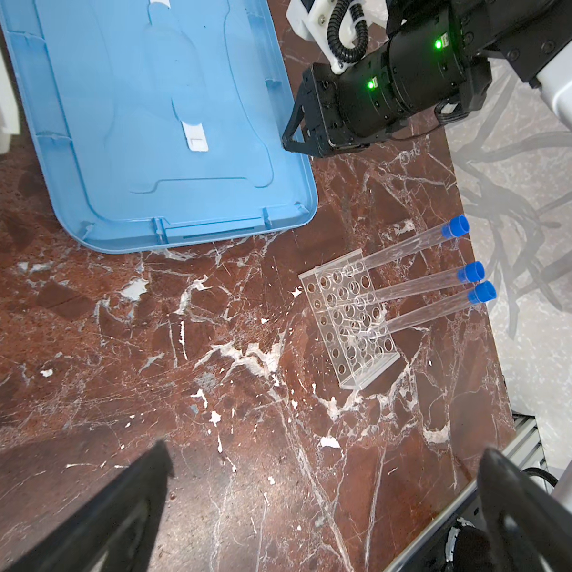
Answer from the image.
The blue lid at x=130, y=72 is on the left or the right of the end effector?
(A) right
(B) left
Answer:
B
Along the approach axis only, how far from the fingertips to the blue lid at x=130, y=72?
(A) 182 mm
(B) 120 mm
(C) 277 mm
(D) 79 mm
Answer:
C
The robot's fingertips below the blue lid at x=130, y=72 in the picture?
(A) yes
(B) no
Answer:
A
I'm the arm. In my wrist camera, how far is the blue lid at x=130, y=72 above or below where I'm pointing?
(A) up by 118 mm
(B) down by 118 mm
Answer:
A
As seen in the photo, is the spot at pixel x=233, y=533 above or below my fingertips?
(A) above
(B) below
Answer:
B
